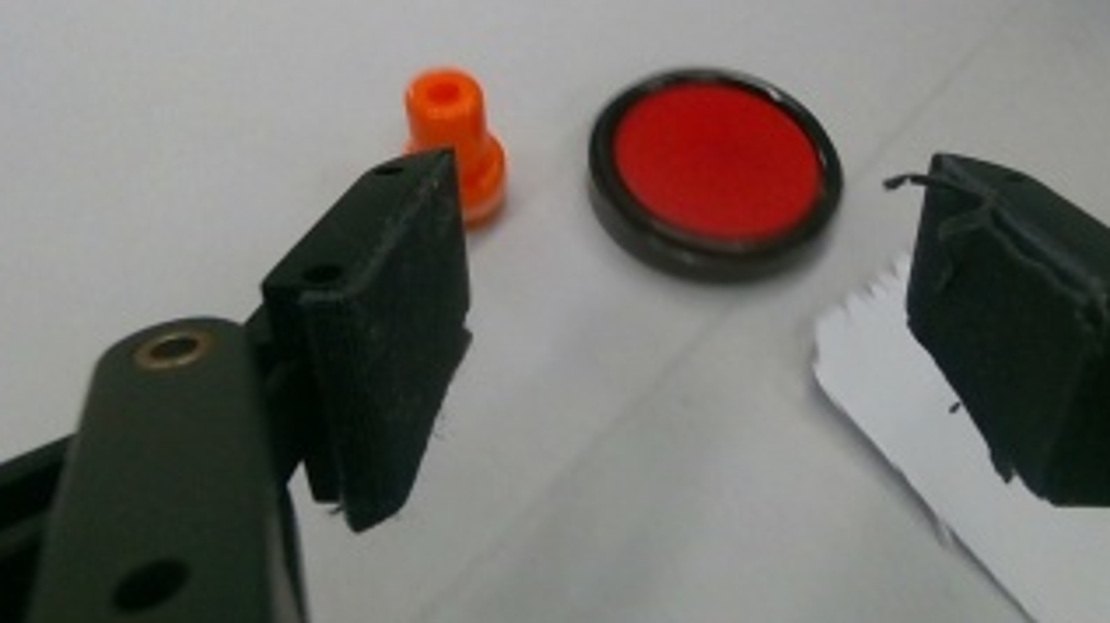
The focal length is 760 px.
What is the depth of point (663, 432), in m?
0.169
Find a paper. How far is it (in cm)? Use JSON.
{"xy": [1059, 554], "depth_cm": 16.4}
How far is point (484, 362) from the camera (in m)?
0.174
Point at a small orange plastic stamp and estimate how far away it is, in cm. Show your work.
Pixel: (442, 99)
Endpoints: (427, 72), (480, 220)
Apparent span = √((480 − 427)² + (220 − 72)²) = 157 px
Physical span ≈ 3.8 cm
Depth = focal length × physical span / apparent span = 760 × 3.8 / 157 = 18.4 cm
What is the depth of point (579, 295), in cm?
18.7
